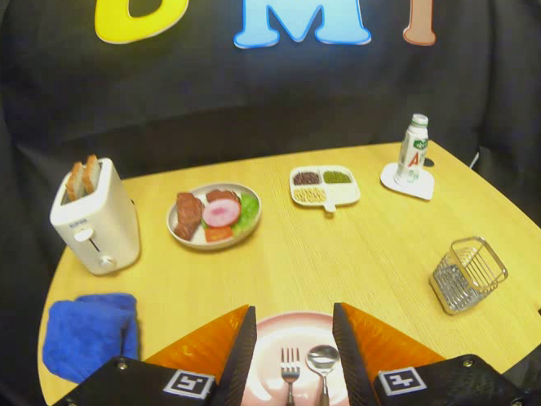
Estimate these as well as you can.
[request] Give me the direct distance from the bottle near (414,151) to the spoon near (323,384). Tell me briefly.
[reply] roughly 57.2 centimeters
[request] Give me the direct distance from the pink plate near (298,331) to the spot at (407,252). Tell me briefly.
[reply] roughly 25.7 centimeters
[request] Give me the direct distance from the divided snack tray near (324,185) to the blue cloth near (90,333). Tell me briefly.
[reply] roughly 56.6 centimeters
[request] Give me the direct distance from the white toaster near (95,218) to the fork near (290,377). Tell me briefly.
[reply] roughly 36.0 centimeters
